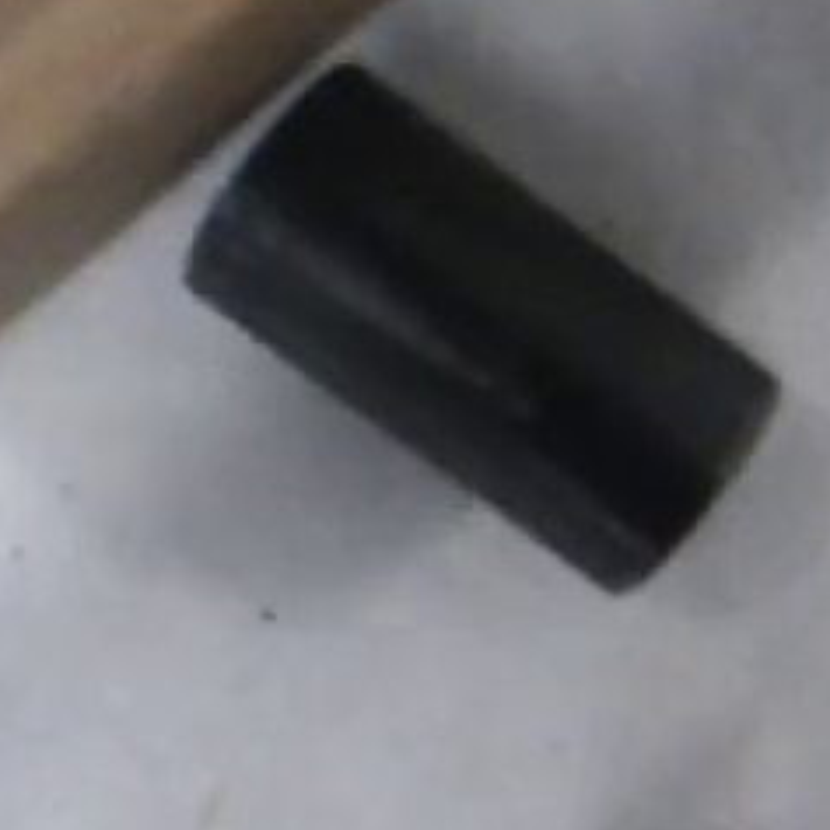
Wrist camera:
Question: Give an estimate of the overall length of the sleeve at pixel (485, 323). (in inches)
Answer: Approx. 1.3 inches

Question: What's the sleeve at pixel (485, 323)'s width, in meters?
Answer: Approx. 0.017 meters

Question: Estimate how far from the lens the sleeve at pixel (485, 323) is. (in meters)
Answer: Approx. 0.102 meters

